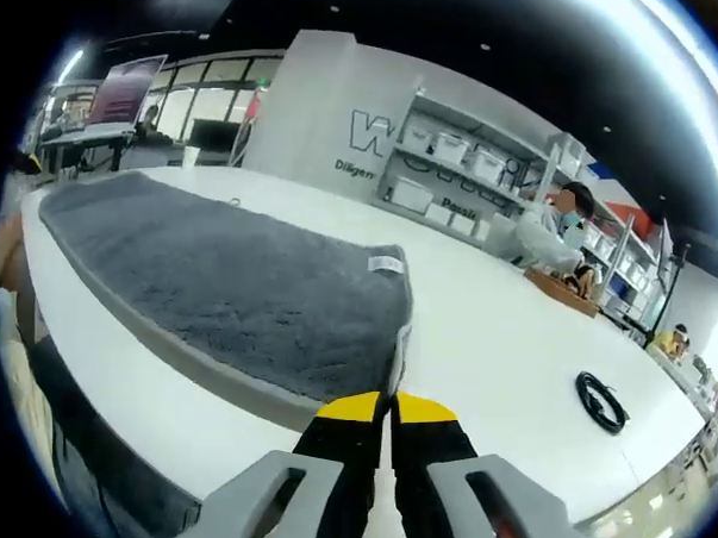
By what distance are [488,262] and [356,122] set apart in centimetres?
233.6

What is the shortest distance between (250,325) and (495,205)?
9.776 feet

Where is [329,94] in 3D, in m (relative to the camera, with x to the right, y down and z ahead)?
(-0.374, -1.973, 2.346)

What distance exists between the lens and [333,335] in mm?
180

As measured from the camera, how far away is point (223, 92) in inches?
110.37

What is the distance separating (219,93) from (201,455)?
4.528 meters

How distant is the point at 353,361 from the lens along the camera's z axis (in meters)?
0.162

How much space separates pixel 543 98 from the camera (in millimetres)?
1757

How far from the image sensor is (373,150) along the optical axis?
2.550m

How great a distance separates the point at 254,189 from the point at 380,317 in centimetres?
62.3

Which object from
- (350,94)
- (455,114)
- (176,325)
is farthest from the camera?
(350,94)

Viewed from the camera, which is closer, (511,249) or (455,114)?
(511,249)

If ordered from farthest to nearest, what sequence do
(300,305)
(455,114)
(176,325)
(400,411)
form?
1. (455,114)
2. (300,305)
3. (176,325)
4. (400,411)

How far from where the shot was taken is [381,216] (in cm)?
94.2

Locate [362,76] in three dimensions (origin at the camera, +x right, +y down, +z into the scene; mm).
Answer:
(-8, -2205, 2273)

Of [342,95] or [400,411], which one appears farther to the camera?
[342,95]

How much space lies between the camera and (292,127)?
8.095 feet

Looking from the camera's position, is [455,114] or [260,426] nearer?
[260,426]

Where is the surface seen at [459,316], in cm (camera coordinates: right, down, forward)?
(13.1, 6.2, 31.0)

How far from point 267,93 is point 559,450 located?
338.4 centimetres

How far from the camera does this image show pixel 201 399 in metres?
0.102

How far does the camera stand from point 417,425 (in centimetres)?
7.4

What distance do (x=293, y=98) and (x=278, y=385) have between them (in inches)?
121.38
